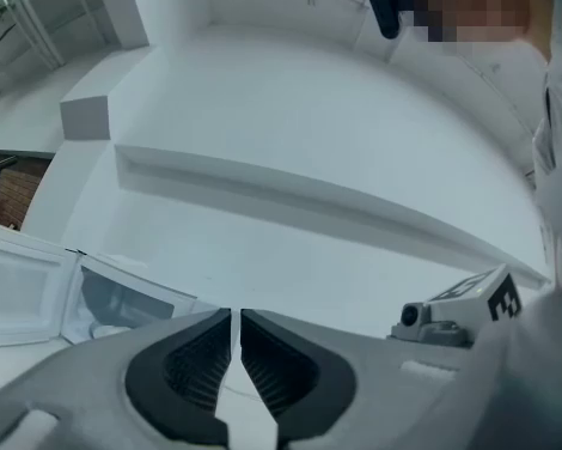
More than 20 inches between the camera and the spot at (383,311)?
(1) Yes
(2) No

1

Let me check the distance from the spot at (152,90) to the spot at (334,281).
(1) 53 inches
(2) 37 inches

1

In this picture, how far from the camera is the spot at (404,225)?
(1) 17 inches
(2) 35 inches

2

Estimate how far from the lens the spot at (152,90) is.
(1) 13 inches
(2) 27 inches

2

is the camera less than 50 inches away from the spot at (334,281)
(1) Yes
(2) No

1

Does the spot at (295,151) lie beyond 50 inches of the camera?
(1) Yes
(2) No

2

What is the distance between the spot at (202,201) and the spot at (383,311), measured point to point?
(1) 21 inches
(2) 12 inches
(3) 65 inches
(4) 37 inches

4

